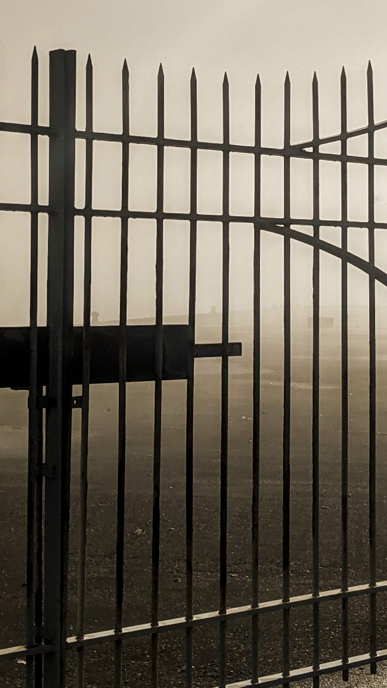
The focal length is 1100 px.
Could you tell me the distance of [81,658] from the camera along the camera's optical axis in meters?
5.30

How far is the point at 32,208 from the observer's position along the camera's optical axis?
194 inches

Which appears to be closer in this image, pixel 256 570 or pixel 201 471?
pixel 256 570

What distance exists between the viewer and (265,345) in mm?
59999

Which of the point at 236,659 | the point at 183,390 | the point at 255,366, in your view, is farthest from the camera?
the point at 183,390

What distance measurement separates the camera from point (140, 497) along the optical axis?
13152mm

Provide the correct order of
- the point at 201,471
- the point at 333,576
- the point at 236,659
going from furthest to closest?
the point at 201,471 → the point at 333,576 → the point at 236,659

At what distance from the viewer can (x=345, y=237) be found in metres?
6.17

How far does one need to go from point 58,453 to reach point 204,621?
45.3 inches

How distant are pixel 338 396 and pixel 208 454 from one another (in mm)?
11686

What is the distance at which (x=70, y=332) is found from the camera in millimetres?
5199

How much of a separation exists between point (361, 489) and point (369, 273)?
7.80 m

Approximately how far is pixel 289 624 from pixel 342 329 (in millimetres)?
1541

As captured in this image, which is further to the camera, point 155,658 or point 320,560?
point 320,560

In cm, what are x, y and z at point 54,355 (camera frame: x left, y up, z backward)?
(64, -4, -511)

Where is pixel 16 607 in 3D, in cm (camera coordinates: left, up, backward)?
(127, -186, -819)

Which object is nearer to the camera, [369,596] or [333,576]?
[369,596]

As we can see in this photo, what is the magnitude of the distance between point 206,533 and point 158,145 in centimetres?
650

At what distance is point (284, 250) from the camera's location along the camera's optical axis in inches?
231

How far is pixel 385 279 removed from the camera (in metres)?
6.26

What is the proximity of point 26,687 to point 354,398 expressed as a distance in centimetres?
2296

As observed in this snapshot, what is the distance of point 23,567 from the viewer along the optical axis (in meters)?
9.43

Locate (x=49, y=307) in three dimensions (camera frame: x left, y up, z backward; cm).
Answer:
(68, 18, -520)
